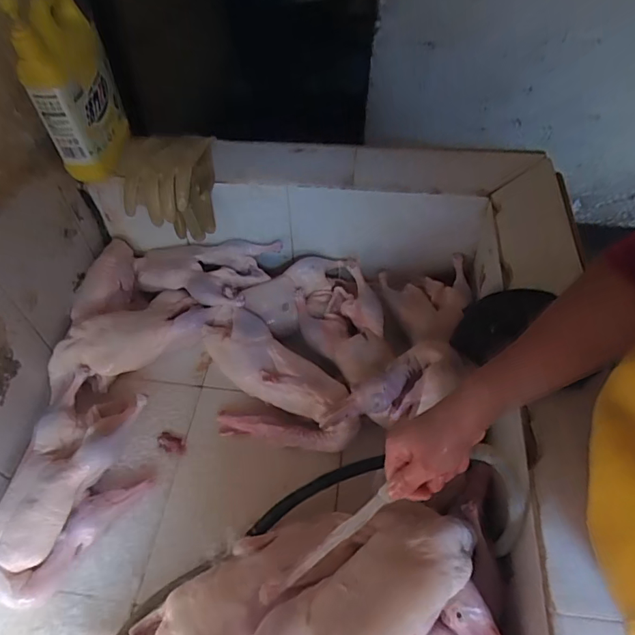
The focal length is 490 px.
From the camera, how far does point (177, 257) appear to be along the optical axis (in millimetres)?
875

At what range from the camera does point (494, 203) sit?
76.4 centimetres

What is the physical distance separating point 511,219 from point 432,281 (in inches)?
6.79

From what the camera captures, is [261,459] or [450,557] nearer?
[450,557]

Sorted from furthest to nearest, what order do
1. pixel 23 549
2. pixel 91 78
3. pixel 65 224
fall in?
pixel 65 224
pixel 91 78
pixel 23 549

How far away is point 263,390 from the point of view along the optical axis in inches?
29.21

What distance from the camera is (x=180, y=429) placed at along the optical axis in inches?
30.25

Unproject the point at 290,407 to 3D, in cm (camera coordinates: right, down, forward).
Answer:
(-4.1, 13.8, 73.5)

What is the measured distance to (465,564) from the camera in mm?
488

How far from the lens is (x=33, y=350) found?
0.74m

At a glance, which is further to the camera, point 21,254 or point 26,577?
point 21,254

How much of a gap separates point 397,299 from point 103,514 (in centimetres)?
56.5

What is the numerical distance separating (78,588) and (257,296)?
1.626 ft

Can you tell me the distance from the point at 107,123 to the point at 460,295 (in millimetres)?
624

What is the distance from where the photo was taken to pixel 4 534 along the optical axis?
62.1 cm

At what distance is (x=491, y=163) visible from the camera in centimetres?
80.2

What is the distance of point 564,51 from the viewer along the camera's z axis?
143.1 cm

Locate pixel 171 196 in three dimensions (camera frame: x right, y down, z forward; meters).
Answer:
(-0.231, -0.190, 0.774)

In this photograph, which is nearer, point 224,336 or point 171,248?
point 224,336

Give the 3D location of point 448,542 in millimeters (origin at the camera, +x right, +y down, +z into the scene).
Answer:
(133, 228, 487)

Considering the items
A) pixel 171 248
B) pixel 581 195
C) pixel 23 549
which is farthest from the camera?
pixel 581 195

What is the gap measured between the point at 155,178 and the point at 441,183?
451 mm

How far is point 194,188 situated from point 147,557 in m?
0.56
